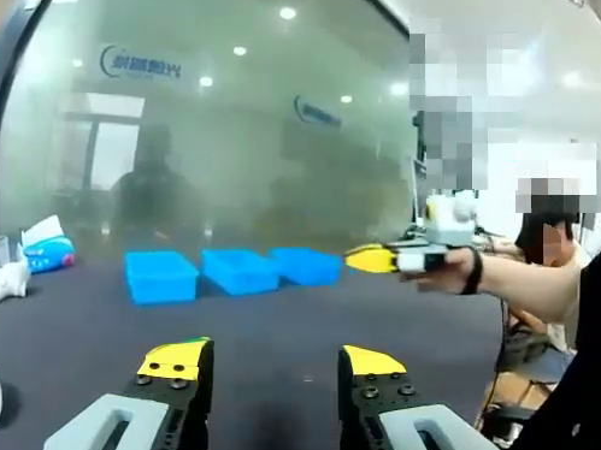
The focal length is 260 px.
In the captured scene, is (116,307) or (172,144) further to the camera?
(172,144)

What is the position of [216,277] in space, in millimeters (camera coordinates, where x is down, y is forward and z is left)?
(104, 482, 167)

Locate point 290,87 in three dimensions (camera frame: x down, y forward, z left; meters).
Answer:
(-0.475, 0.790, 0.025)

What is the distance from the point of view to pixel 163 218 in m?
0.599

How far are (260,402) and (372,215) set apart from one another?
106.8 cm

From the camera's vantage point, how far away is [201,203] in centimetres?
66.4

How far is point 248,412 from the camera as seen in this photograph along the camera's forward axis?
0.574 ft

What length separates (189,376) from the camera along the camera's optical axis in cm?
7.1

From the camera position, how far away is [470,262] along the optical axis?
28.6cm

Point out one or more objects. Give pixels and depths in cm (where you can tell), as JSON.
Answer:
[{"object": "dark table", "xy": [272, 319], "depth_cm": 37.5}, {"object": "glass wall", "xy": [248, 114]}]

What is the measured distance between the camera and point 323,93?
884 millimetres

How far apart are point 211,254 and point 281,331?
0.283 metres

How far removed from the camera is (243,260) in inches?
23.28

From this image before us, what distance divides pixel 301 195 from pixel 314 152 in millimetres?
168

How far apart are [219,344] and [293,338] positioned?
0.101 meters

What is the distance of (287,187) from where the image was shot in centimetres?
84.1

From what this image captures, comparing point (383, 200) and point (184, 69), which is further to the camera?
point (383, 200)

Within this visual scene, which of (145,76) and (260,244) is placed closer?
(145,76)
